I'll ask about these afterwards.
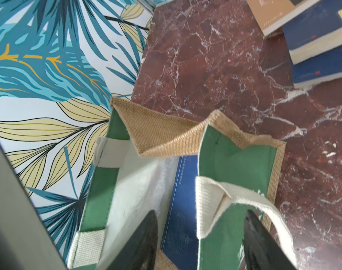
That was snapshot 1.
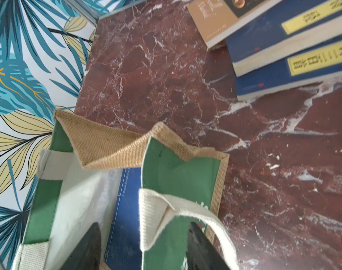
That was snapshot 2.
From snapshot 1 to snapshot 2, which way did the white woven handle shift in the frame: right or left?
Left.
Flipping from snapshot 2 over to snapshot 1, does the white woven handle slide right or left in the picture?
Right.
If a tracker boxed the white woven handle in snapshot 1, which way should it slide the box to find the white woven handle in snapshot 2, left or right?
Left.
